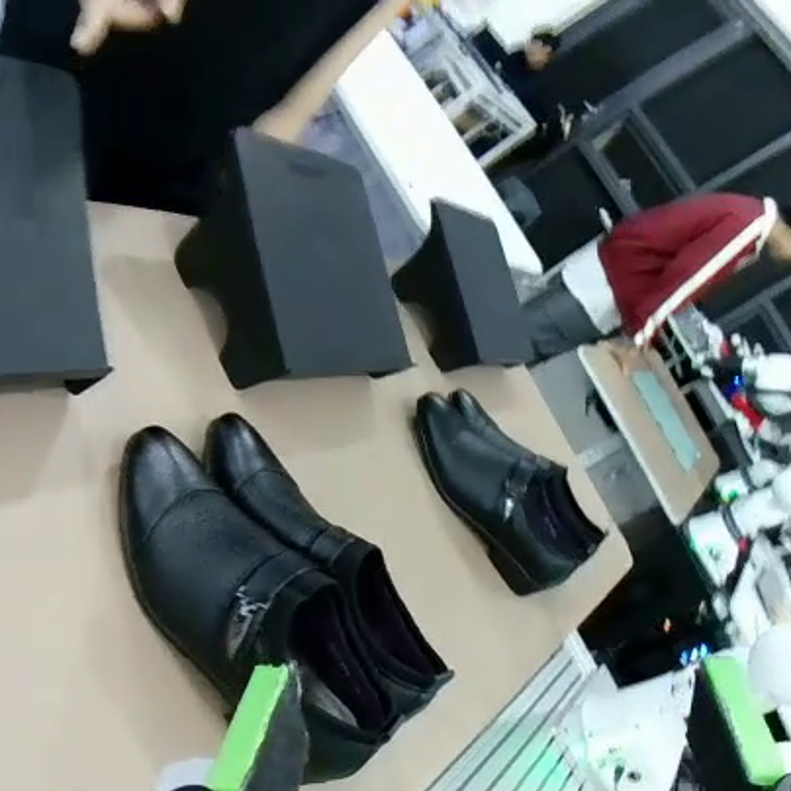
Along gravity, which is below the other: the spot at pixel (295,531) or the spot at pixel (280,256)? The spot at pixel (295,531) is lower.
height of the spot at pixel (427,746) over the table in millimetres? Its height is 0 millimetres.
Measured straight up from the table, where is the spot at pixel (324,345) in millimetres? Its height is 63 millimetres.
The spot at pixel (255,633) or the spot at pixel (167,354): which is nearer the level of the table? The spot at pixel (167,354) is lower.
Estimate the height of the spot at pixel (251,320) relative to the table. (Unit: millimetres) It's 45 millimetres up.
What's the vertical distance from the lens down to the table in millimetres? It's 401 millimetres up.
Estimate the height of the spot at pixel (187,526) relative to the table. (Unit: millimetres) Its height is 48 millimetres.
